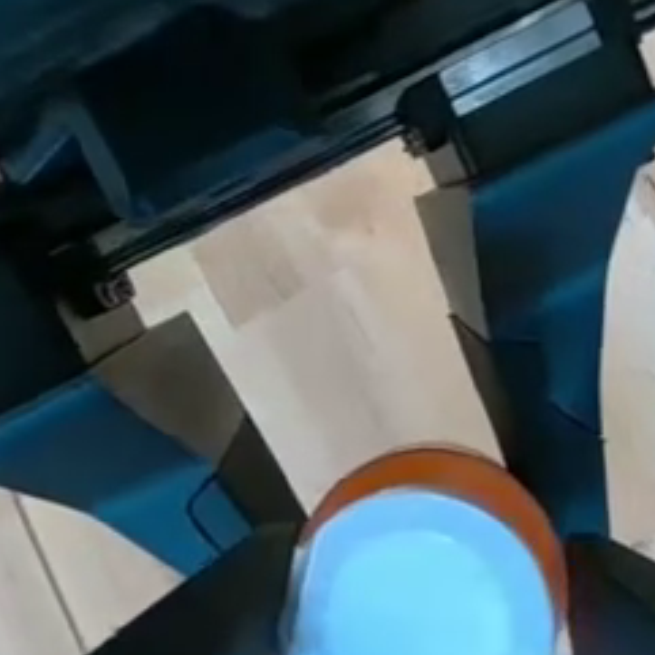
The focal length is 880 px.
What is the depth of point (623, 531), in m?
0.262
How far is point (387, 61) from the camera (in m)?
0.104
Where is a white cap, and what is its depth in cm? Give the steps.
Position in the image: (425, 621)
Edges: (292, 611), (553, 652)
Size in pixels = √((553 − 292)² + (652 − 611)²) = 264 px
Real size ≈ 2.7 cm
Distance = focal length × real size / size in pixels = 880 × 2.7 / 264 = 9.0 cm
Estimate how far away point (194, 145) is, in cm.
9.3
